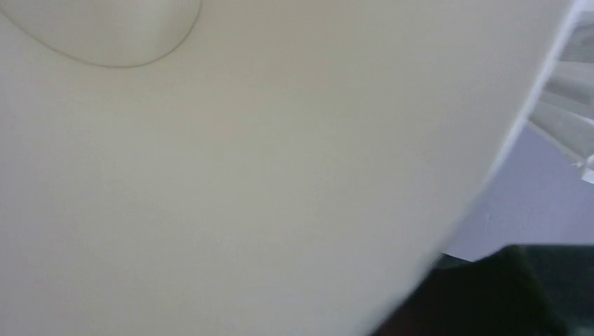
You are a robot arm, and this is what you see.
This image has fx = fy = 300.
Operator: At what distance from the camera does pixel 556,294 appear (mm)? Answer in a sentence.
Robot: The z-distance from the camera to pixel 556,294 is 31mm.
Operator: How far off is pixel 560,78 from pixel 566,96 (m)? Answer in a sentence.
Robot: The segment joining pixel 566,96 and pixel 560,78 has a length of 0.007m.
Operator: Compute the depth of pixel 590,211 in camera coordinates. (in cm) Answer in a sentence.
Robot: Measured from the camera, pixel 590,211 is 46.7cm away.
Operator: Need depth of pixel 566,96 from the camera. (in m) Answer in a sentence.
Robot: Pixel 566,96 sits 0.106m from the camera.
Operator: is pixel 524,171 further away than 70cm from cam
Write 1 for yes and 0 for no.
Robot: 0
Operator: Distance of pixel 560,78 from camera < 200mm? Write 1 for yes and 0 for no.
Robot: 1
